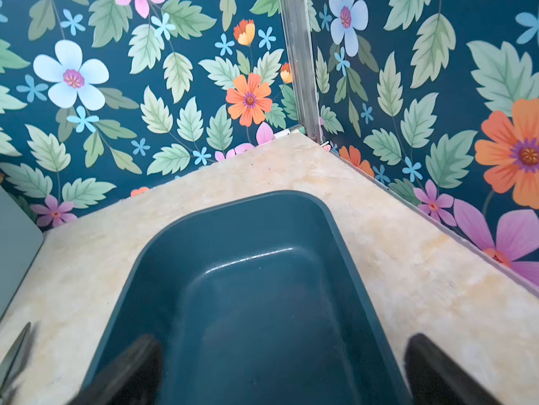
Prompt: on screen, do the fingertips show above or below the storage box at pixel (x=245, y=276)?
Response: Below.

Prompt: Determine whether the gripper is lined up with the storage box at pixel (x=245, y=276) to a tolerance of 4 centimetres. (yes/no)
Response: No.

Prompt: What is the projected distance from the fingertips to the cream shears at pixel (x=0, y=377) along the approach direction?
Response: About 8.0 centimetres.

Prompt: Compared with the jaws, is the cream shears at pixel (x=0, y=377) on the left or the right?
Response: Left.

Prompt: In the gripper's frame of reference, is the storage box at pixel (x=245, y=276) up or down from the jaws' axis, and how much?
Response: Down 9.5 centimetres.

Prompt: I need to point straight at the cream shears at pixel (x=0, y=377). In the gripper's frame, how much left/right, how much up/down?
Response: Left 23.4 centimetres and down 14.7 centimetres.

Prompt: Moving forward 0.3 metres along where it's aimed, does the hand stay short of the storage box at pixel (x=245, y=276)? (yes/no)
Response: No.

